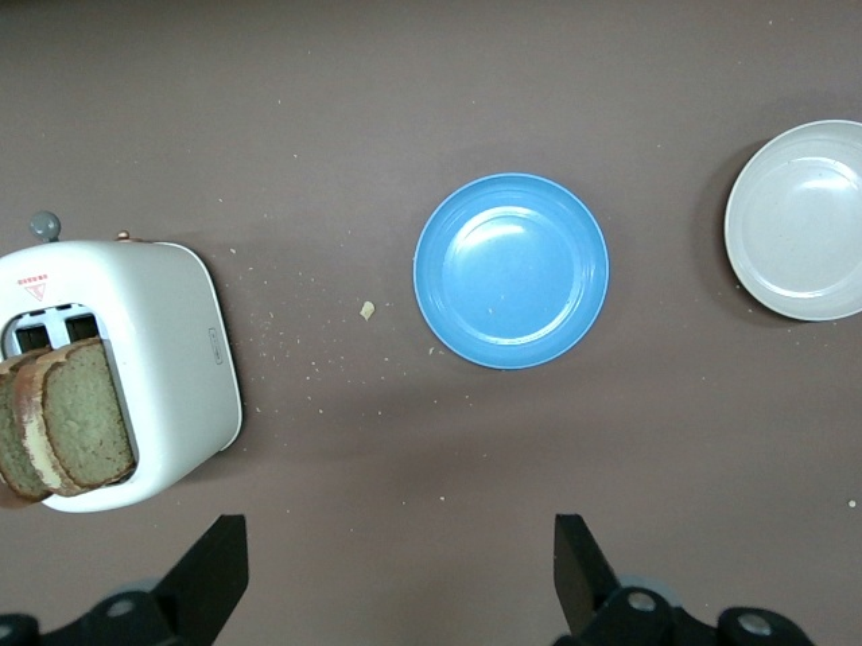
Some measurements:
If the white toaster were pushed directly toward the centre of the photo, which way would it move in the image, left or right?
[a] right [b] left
a
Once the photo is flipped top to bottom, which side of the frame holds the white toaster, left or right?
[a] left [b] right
a
